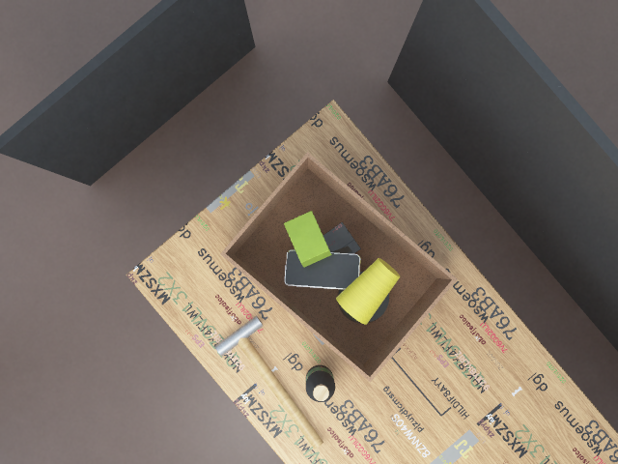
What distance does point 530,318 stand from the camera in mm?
2681

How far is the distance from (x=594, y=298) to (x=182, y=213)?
3.714ft

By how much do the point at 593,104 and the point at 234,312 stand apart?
1.27 metres

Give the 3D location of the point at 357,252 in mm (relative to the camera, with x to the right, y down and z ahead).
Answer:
(105, 45, 2065)

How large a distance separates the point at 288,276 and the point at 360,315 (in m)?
0.18

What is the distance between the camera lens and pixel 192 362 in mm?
2675

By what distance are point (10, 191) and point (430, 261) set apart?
137.2cm

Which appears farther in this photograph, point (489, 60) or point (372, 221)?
point (372, 221)

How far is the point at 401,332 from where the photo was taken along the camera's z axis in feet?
6.32

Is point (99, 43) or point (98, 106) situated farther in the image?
point (99, 43)

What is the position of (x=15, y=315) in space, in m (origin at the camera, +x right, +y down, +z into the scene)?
(-0.820, 0.234, 2.679)

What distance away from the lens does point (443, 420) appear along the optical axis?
6.747 ft

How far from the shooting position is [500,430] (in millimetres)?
2056

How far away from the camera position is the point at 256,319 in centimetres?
203.9

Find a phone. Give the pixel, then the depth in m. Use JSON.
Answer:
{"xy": [323, 271], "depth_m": 1.919}

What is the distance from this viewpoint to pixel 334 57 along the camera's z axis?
2705 mm

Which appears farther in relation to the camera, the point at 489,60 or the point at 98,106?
the point at 98,106

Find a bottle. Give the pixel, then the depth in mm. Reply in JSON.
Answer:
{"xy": [320, 384], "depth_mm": 1852}

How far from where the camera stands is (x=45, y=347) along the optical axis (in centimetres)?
267.6
